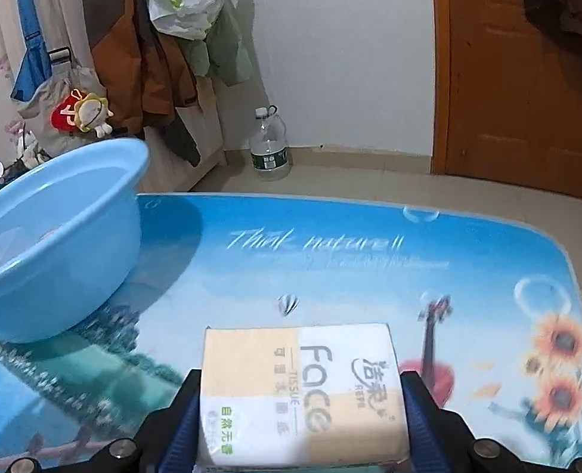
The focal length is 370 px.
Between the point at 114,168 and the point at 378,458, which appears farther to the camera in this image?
the point at 114,168

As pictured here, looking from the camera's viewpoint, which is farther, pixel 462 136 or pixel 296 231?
pixel 462 136

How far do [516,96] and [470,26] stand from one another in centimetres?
32.4

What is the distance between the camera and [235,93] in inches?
62.84

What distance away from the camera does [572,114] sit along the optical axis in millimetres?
1069

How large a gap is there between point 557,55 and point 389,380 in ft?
4.889

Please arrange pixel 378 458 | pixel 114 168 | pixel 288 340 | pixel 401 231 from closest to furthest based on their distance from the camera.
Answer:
pixel 378 458 < pixel 288 340 < pixel 401 231 < pixel 114 168

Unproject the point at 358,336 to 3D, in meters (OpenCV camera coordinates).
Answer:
(0.021, 0.032, 0.112)

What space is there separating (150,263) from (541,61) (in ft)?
4.743

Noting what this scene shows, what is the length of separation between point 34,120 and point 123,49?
1.144ft

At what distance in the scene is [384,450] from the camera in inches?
3.44

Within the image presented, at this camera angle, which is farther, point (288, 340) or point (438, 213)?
point (438, 213)

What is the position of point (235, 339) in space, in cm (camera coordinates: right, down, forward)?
(-1.8, 3.2, 11.1)

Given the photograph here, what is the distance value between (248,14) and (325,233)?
1403 mm

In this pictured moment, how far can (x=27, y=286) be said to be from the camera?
197 mm

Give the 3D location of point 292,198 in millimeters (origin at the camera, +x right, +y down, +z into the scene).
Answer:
(1, -39, 380)

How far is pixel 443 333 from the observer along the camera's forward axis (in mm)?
216

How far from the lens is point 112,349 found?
0.239m

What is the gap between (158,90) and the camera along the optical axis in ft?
3.354

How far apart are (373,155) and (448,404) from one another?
1469 millimetres

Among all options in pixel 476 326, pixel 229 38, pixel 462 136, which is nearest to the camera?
pixel 476 326

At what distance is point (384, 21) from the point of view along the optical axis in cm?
118.9

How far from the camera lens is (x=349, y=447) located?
0.288 ft
